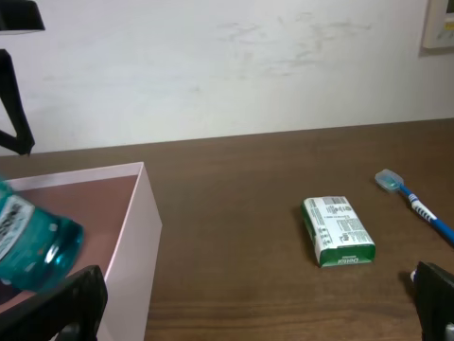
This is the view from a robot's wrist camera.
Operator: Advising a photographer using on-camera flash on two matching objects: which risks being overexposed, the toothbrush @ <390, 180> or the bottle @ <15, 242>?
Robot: the bottle
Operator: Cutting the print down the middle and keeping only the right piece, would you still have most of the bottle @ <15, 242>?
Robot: no
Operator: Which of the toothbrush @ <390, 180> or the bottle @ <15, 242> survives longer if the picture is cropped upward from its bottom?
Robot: the toothbrush
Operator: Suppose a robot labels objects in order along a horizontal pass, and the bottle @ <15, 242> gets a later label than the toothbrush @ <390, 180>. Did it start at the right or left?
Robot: right
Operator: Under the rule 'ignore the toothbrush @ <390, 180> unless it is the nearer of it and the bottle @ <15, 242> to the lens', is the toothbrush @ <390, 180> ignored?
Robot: yes
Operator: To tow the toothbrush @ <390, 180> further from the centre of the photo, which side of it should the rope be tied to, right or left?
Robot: right
